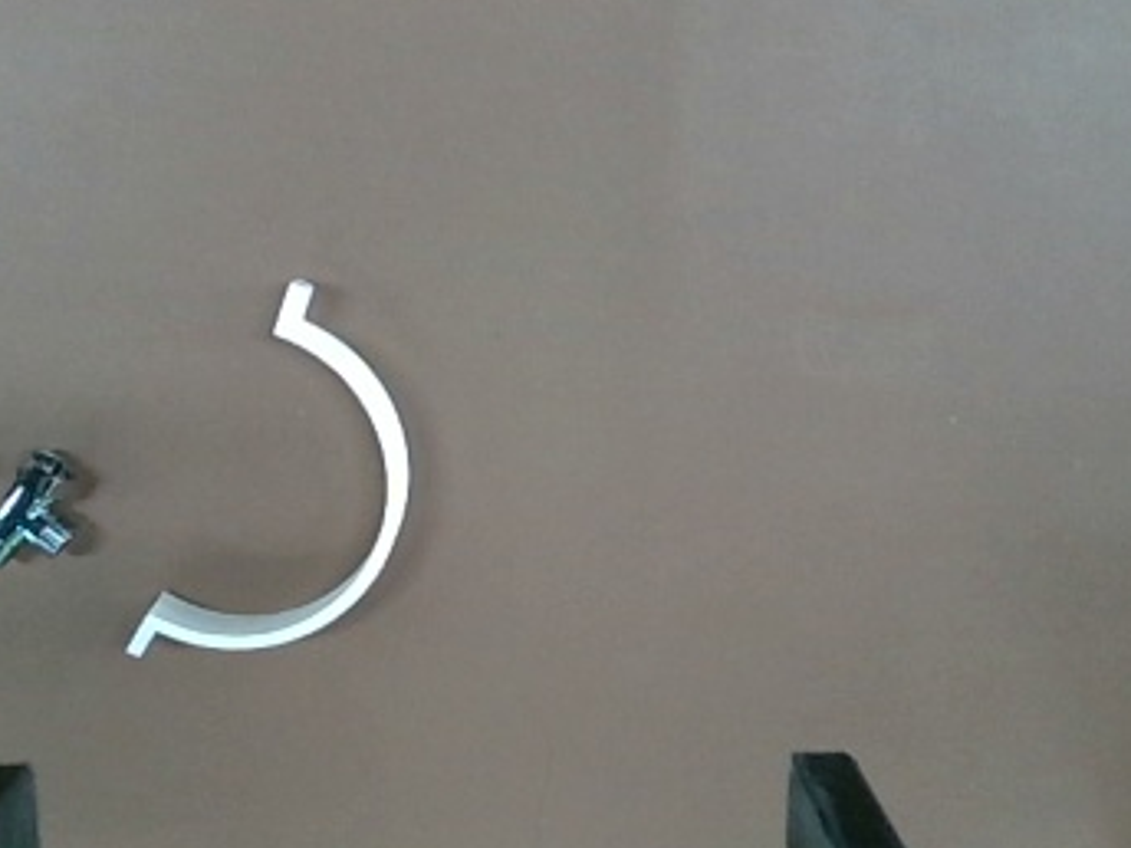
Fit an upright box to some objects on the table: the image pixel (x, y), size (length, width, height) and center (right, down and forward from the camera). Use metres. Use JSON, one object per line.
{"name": "white curved plastic strip", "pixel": [195, 626], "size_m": [0.192, 0.094, 0.015], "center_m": [-0.124, 0.038, 0.604]}

